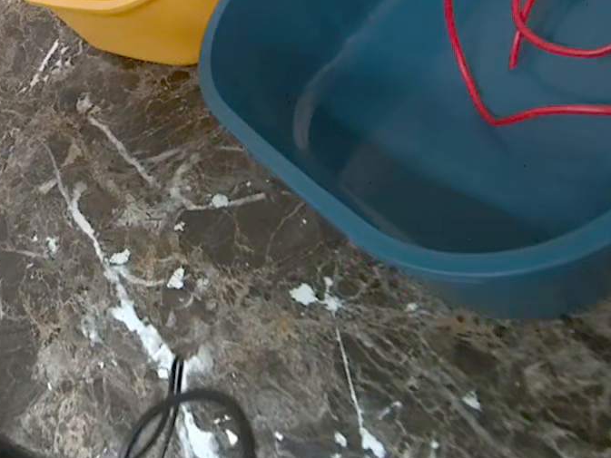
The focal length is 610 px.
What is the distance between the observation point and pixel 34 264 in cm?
31.7

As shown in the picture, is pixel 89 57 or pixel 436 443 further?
pixel 89 57

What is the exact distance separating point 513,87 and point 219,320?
140mm

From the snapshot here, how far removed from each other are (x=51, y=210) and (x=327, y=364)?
0.622 ft

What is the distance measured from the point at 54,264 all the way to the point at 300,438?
165 millimetres

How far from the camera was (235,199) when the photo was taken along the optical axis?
28.0 cm

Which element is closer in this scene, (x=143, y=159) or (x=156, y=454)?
(x=156, y=454)

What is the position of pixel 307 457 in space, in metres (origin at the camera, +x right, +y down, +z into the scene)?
(-0.002, 0.073, 0.222)

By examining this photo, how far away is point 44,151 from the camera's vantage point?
0.355m

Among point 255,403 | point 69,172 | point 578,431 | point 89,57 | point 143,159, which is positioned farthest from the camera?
point 89,57

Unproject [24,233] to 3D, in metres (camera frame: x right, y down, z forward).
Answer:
(-0.164, 0.003, 0.331)

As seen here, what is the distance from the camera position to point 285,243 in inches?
10.26

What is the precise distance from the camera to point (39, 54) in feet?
1.332

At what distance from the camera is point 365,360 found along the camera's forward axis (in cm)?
22.8

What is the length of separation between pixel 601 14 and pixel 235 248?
0.519ft

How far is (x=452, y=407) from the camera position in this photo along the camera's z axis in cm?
21.2

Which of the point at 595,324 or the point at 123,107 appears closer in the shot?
the point at 595,324

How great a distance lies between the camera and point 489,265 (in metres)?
0.155

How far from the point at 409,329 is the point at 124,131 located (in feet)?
0.623

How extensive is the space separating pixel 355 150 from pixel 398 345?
0.249 feet

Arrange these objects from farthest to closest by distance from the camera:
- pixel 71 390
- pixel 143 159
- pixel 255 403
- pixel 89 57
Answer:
pixel 89 57 > pixel 143 159 > pixel 71 390 > pixel 255 403

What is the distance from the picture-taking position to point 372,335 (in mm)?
231

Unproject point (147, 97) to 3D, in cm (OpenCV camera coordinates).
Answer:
(-9.1, -7.1, 33.5)
